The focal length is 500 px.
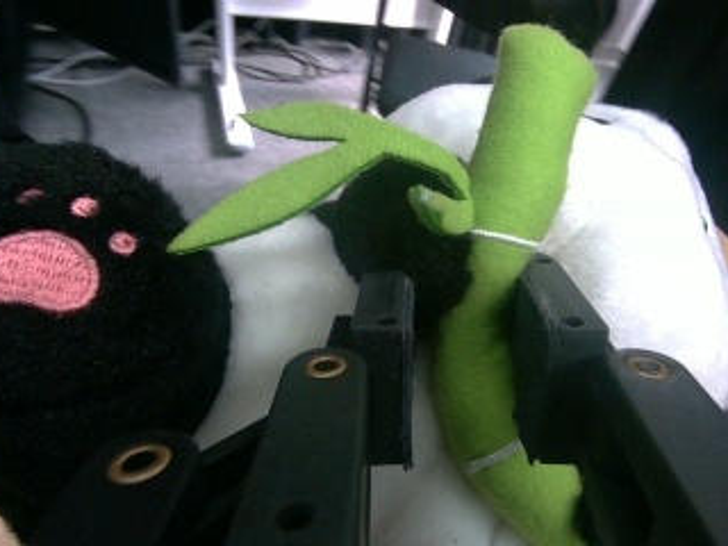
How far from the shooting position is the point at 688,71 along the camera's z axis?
1.14 meters

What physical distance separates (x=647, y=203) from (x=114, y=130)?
66.69 inches

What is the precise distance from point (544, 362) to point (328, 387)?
3.4 cm

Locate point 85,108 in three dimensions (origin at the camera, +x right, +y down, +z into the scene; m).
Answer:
(-0.845, -0.505, 1.591)

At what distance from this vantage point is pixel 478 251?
0.300 feet

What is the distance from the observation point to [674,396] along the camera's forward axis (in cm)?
6.2

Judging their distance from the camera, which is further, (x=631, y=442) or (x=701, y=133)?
(x=701, y=133)

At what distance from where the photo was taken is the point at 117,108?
1.62 m

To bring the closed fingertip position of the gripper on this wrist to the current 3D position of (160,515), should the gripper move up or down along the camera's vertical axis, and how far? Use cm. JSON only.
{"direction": "down", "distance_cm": 1.7}

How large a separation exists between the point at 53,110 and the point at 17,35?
218 mm

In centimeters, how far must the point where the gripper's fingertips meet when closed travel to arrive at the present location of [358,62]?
217.1

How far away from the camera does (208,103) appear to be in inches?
67.12

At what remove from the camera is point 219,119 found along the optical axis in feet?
5.44

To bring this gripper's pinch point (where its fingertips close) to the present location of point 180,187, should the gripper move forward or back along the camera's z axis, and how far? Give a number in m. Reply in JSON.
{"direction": "forward", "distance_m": 1.307}

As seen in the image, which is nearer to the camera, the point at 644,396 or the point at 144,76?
the point at 644,396

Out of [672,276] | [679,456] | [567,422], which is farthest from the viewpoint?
[672,276]

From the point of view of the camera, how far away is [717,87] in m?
1.08

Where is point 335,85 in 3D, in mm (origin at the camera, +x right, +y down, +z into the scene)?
(-104, -726, 1928)

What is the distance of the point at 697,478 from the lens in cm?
4.8

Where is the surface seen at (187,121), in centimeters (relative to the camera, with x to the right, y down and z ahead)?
(-55.3, -48.1, 162.4)

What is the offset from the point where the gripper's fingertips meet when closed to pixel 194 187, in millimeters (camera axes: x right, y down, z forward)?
(-488, -246, 1315)

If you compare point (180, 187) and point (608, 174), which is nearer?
point (608, 174)

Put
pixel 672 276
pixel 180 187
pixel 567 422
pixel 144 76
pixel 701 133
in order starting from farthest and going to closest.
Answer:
pixel 144 76 > pixel 180 187 > pixel 701 133 > pixel 672 276 > pixel 567 422

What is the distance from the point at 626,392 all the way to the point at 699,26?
1407 mm

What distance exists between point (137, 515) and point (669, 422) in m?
0.06

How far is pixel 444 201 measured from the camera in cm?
9.1

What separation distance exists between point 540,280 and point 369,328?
33 mm
